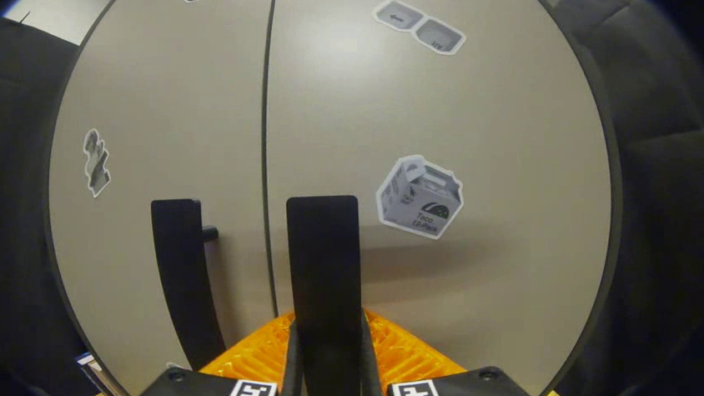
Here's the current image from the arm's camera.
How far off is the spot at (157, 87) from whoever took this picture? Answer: I'd estimate 14.4 cm.
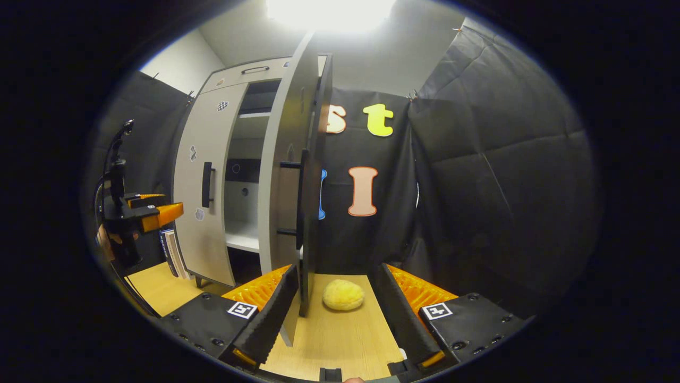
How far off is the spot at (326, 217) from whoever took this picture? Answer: I'd estimate 27.4 cm.
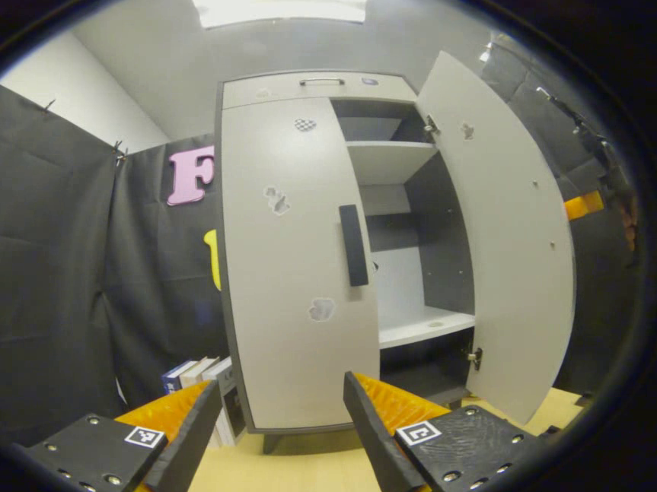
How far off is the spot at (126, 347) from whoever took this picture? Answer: I'd estimate 77.0 cm.
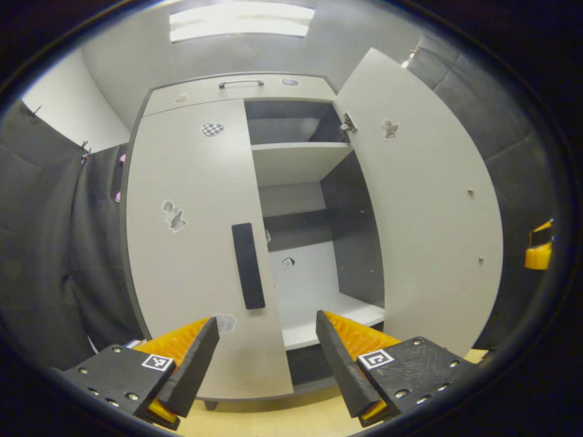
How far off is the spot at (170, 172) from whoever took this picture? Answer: I'd estimate 30.0 cm.
